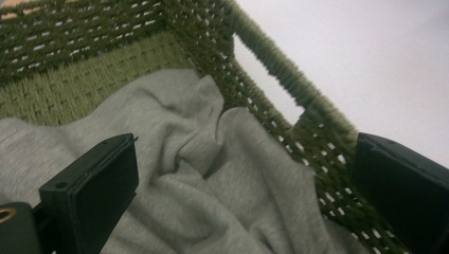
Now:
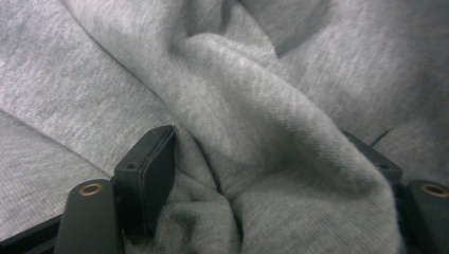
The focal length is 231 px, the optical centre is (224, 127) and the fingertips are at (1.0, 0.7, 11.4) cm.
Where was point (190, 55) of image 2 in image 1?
[159, 185]
